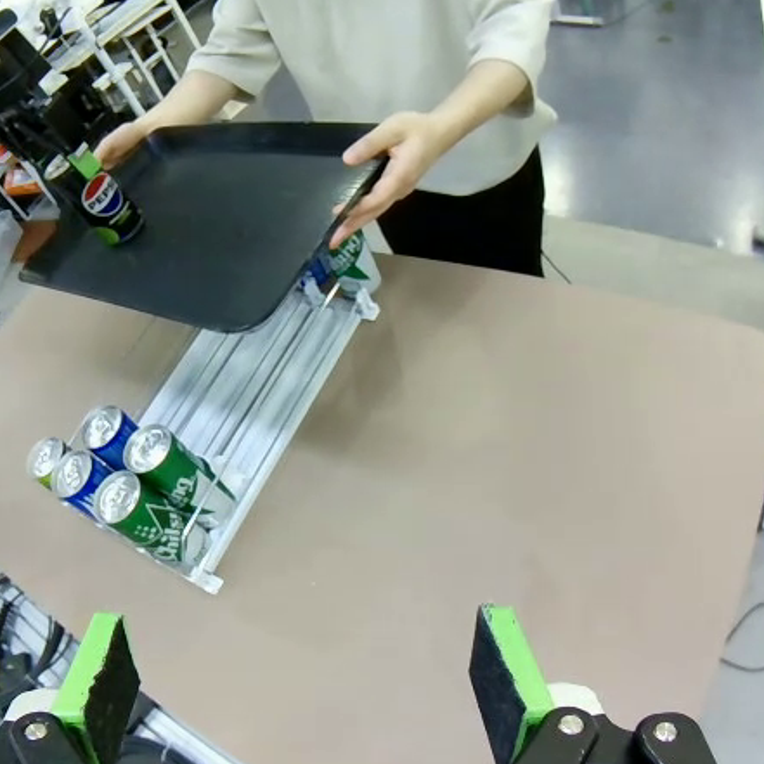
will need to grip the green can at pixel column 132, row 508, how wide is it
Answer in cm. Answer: ~4.9 centimeters
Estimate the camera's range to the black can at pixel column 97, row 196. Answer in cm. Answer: ~60.6 centimeters
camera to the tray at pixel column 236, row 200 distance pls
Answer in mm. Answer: ~642 millimeters
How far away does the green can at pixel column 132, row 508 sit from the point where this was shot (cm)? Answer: ~53.4 centimeters
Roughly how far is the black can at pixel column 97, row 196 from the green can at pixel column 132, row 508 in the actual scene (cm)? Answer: ~32.8 centimeters
